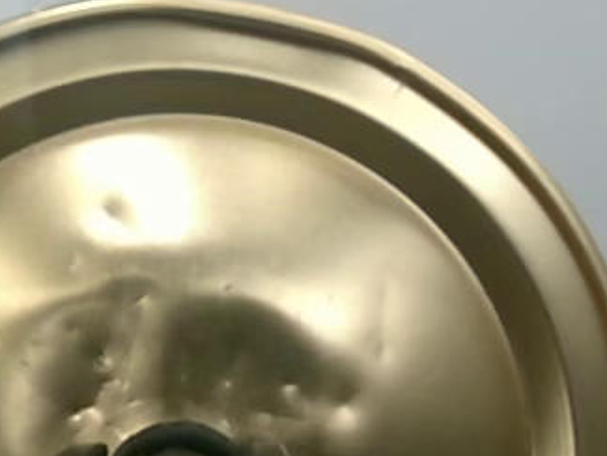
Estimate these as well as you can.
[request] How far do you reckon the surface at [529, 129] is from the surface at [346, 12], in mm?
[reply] Around 119 mm
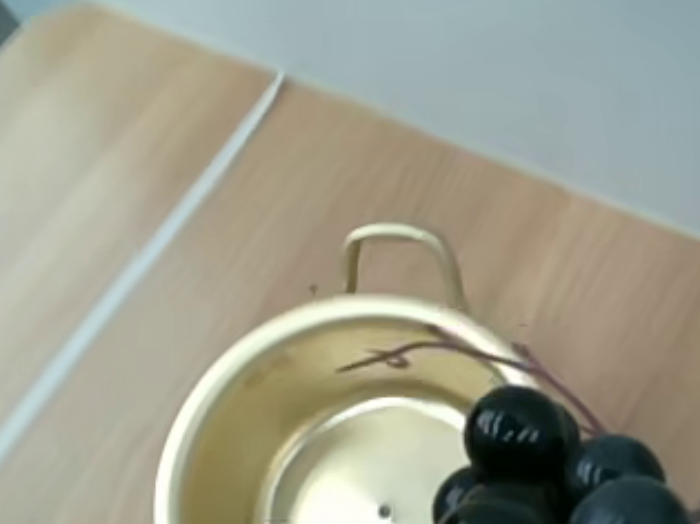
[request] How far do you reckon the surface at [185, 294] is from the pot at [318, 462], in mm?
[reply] Around 140 mm
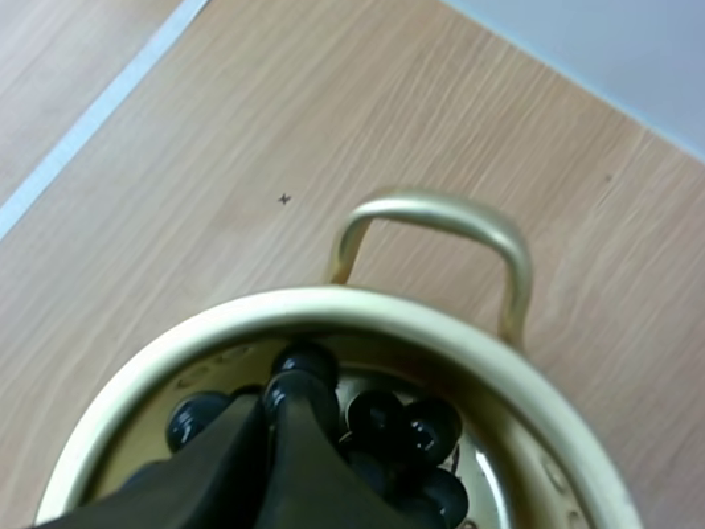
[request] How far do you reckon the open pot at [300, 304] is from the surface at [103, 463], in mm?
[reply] Around 75 mm
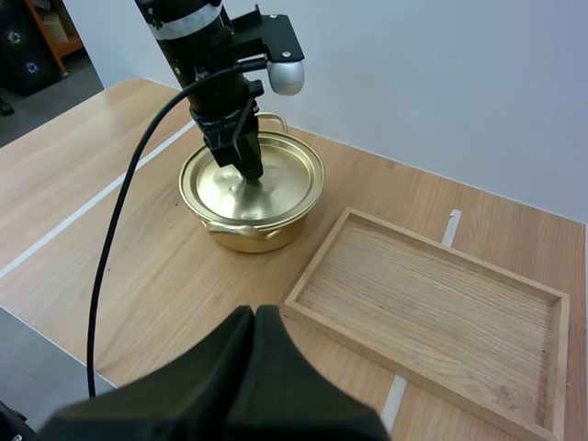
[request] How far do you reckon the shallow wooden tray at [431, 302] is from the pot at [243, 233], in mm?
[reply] Around 215 mm
